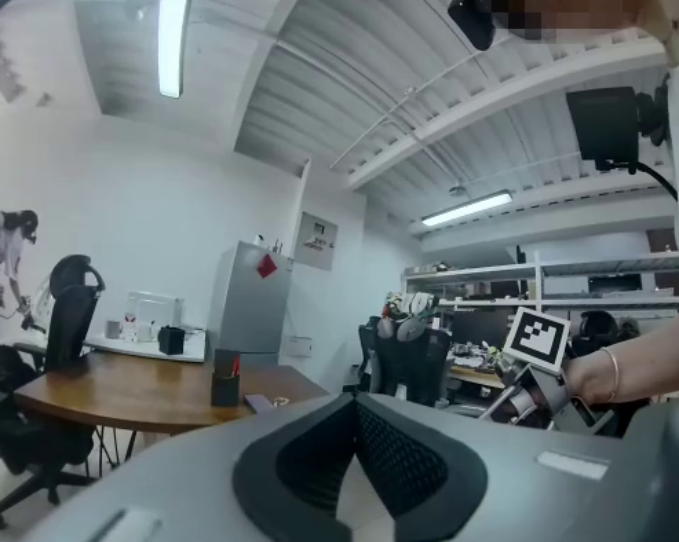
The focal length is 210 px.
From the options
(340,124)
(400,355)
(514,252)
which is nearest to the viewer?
(400,355)

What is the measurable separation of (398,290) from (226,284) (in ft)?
8.648

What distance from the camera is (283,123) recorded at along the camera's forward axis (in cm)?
202.1

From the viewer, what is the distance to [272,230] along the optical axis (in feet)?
7.514

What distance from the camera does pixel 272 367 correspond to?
3.317 feet

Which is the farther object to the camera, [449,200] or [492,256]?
[492,256]

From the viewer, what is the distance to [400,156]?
2.052m

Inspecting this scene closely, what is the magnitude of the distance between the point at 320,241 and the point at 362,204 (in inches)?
36.39

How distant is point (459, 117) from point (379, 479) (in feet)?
7.201

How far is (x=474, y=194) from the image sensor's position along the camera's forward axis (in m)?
2.542

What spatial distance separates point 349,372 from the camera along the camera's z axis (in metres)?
2.451

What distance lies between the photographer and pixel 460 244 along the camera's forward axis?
3259 mm

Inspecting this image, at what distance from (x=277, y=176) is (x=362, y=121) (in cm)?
115.2

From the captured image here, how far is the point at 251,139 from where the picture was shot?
224.5 centimetres

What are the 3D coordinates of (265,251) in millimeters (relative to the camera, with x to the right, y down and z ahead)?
(-601, -167, 1655)

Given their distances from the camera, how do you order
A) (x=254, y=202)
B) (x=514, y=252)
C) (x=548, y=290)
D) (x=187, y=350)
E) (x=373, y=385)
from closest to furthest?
(x=187, y=350)
(x=373, y=385)
(x=254, y=202)
(x=548, y=290)
(x=514, y=252)

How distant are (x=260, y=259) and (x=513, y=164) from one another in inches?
112.66

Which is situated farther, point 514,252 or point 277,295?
point 514,252

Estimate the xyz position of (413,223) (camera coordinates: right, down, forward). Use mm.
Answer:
(1359, -900, 3687)

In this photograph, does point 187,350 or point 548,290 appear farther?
point 548,290

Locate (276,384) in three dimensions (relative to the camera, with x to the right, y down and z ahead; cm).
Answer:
(-26.7, 46.0, 76.3)

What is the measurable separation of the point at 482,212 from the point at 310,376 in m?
3.414

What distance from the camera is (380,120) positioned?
6.005 ft
